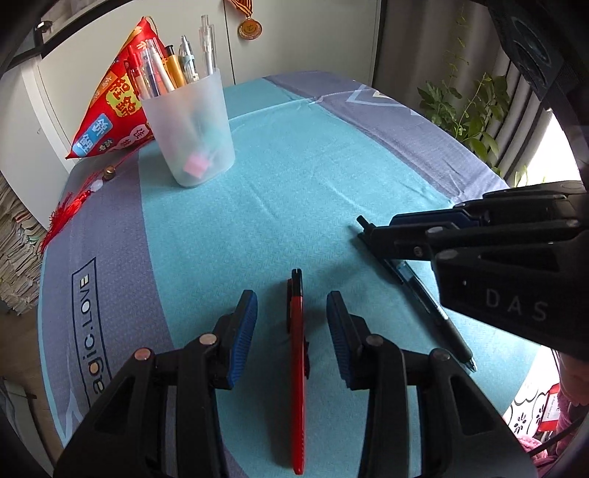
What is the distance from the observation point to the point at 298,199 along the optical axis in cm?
17.7

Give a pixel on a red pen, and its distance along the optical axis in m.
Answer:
(296, 371), 0.098 m

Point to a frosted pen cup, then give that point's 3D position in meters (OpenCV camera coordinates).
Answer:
[190,128], at (-0.082, -0.086, 0.145)

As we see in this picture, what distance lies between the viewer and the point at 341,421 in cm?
9.1

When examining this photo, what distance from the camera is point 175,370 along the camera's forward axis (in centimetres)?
6.0

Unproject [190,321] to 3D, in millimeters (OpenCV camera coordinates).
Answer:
(-65, 50, 123)

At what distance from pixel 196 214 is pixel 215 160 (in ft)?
0.174

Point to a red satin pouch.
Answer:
[114, 99]

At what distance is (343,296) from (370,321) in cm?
2.3

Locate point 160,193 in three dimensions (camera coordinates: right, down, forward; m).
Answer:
(-0.130, -0.044, 0.186)

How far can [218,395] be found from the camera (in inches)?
3.86

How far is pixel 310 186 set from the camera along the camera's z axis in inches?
7.27

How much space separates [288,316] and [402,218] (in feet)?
0.285

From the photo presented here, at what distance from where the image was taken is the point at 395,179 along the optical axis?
191 millimetres

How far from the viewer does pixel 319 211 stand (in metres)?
0.169

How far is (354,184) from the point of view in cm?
18.6

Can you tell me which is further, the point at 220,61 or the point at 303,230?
the point at 220,61

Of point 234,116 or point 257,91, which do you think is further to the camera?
point 257,91

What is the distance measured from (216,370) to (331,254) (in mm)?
105

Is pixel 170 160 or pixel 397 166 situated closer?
pixel 170 160
